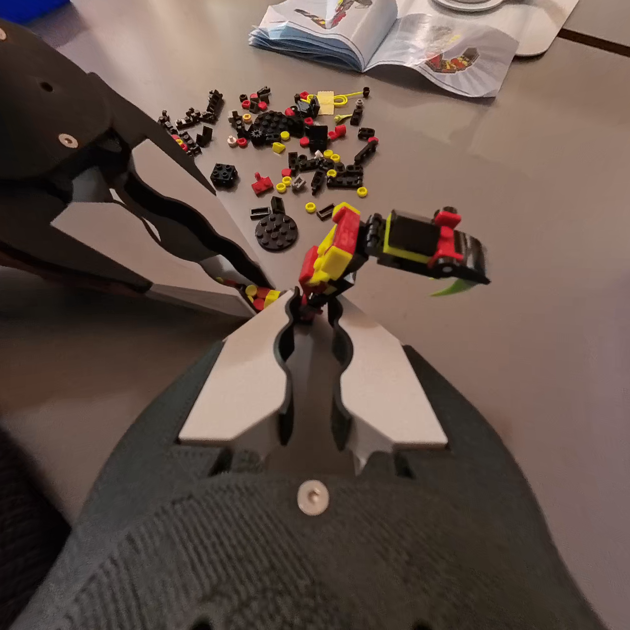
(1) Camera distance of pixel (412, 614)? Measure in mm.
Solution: 38 mm.
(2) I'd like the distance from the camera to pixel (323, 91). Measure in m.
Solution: 0.26 m.
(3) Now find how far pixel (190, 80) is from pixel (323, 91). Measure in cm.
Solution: 14 cm.
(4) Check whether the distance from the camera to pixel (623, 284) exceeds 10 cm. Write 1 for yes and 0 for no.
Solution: 1
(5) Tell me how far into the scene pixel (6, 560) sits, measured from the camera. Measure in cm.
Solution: 11 cm.
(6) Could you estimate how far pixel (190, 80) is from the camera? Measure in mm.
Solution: 273 mm.
